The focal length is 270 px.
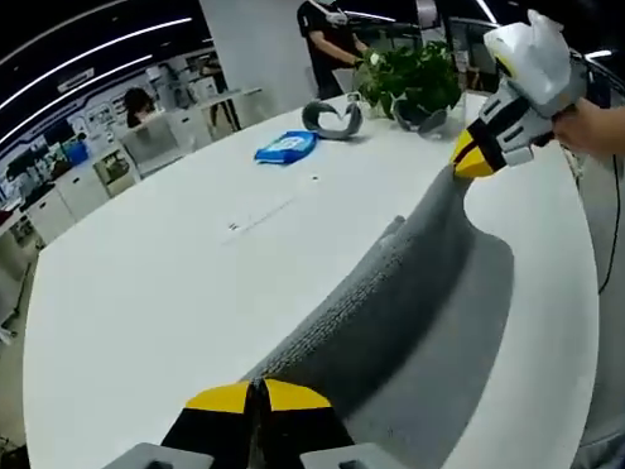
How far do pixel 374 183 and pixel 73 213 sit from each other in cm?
251.7

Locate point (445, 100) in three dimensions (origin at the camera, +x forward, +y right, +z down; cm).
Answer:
(65.9, 41.1, -40.1)

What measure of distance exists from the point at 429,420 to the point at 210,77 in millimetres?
3864

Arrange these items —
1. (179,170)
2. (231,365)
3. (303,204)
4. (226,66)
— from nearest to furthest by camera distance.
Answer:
(231,365) < (303,204) < (179,170) < (226,66)

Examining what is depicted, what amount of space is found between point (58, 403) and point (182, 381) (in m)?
0.217

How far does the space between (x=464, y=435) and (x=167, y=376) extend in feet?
1.008

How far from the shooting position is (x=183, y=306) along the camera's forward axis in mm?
313

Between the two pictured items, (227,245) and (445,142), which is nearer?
(227,245)

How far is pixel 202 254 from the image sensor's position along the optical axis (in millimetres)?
396

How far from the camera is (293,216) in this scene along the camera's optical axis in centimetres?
44.4

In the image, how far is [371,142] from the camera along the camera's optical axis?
2.271 ft

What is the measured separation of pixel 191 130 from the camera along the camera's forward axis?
2334 millimetres

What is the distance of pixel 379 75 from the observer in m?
0.735

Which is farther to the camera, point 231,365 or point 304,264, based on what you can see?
point 304,264

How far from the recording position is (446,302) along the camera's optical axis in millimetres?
255

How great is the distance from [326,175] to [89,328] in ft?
1.744

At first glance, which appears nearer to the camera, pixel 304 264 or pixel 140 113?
pixel 304 264

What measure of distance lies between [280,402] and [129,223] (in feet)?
2.081

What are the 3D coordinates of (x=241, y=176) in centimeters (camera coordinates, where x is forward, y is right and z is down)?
(61.9, -16.6, -14.2)

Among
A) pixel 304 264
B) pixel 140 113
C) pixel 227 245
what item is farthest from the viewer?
pixel 140 113

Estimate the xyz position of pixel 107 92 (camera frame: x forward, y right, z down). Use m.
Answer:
(3.710, -3.946, -3.086)

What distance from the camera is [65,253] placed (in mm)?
493

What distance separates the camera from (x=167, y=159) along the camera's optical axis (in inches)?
66.50
